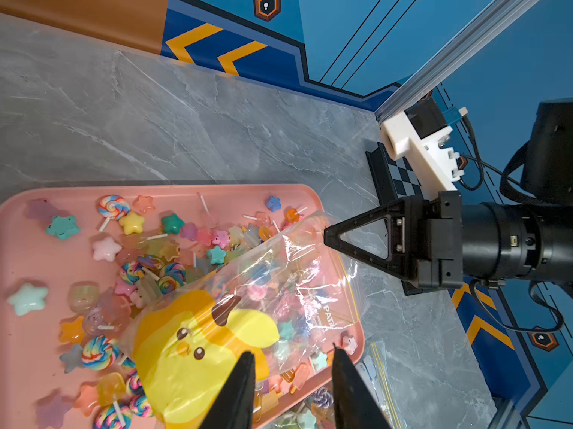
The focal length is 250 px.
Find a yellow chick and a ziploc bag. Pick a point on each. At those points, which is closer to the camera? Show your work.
Yellow chick: pixel (194, 337), depth: about 16.8 cm
Ziploc bag: pixel (279, 301), depth: about 20.5 cm
Compare the depths: 16.8 < 20.5
Closer to the camera: yellow chick
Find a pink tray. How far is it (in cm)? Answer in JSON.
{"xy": [29, 256], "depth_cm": 22.2}
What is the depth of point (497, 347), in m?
0.577
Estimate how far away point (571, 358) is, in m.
0.485
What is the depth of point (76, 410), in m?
0.206
